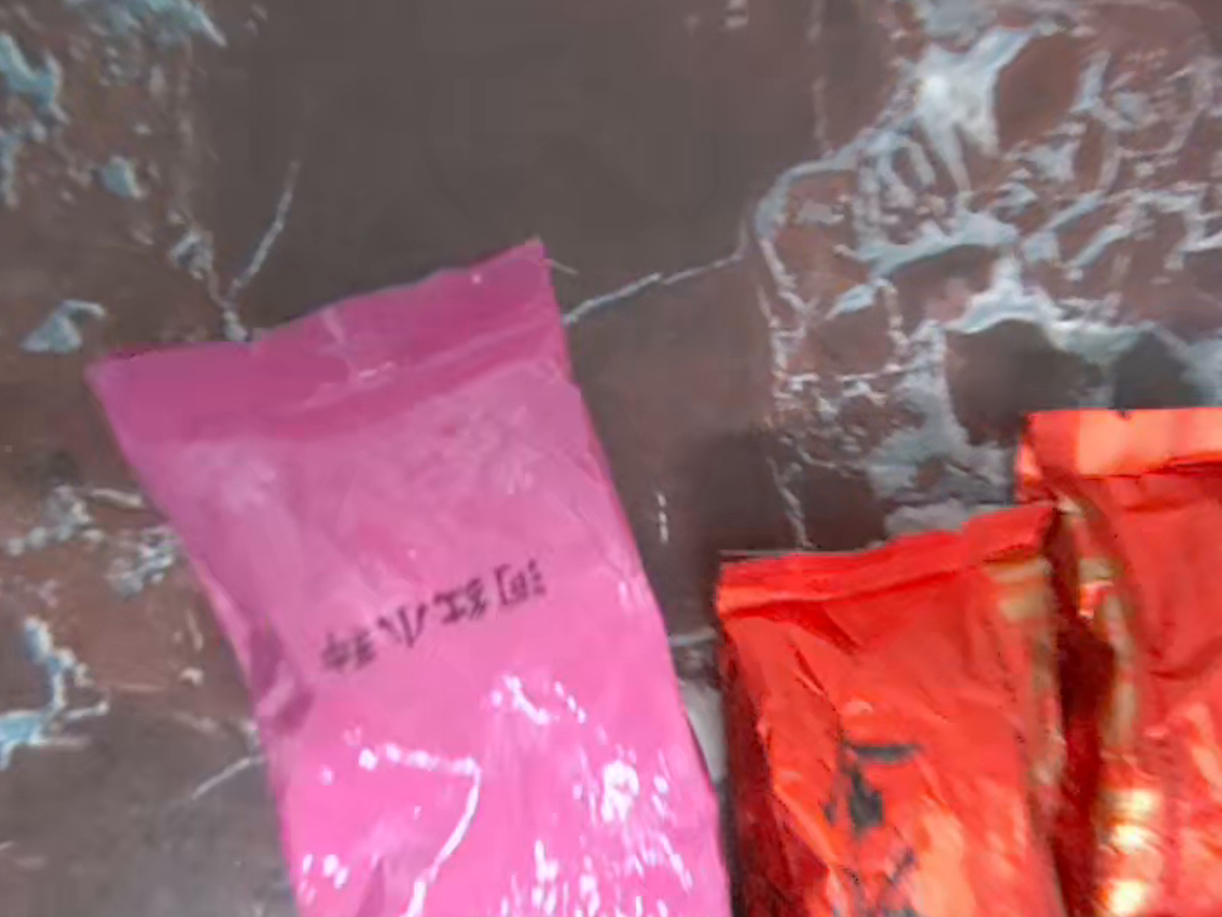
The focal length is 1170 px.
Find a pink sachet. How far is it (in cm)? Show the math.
Location: (371, 465)
Opposite edges: (286, 854), (681, 700)
Size in pixels = √((681 − 286)² + (854 − 700)²) = 424 px
True size ≈ 5.3 cm
Depth = focal length × true size / size in pixels = 1170 × 5.3 / 424 = 14.6 cm
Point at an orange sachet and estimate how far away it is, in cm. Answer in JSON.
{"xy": [891, 654], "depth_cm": 17.7}
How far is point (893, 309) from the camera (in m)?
0.194
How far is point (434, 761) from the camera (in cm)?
14.7
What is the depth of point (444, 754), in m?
0.147
